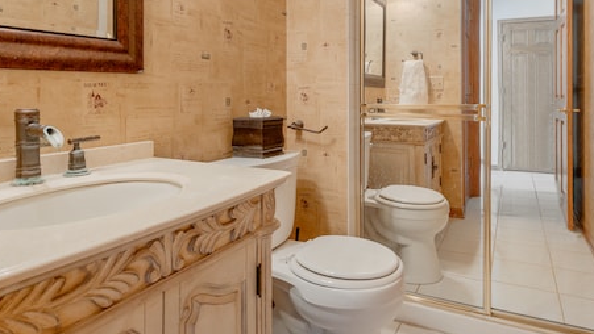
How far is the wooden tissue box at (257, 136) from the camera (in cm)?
163.9
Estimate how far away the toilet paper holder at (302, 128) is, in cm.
201.8
